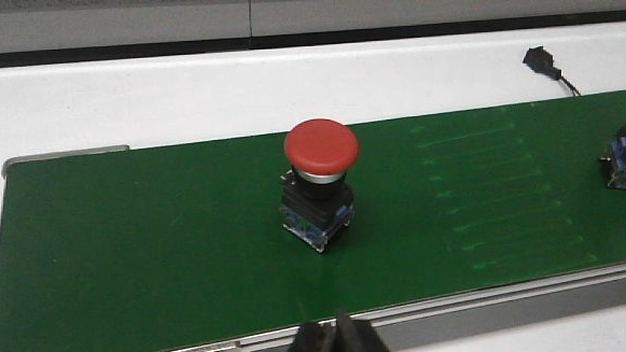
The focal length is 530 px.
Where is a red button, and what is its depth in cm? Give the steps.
Location: (322, 148)
Opposite edges: (284, 146), (358, 146)
Apparent span = 358 - 284 = 74 px
True span ≈ 3.7 cm
Depth = focal length × true span / apparent span = 530 × 3.7 / 74 = 26.5 cm
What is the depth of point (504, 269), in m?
0.327
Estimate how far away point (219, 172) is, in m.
0.353
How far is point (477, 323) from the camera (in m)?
0.365
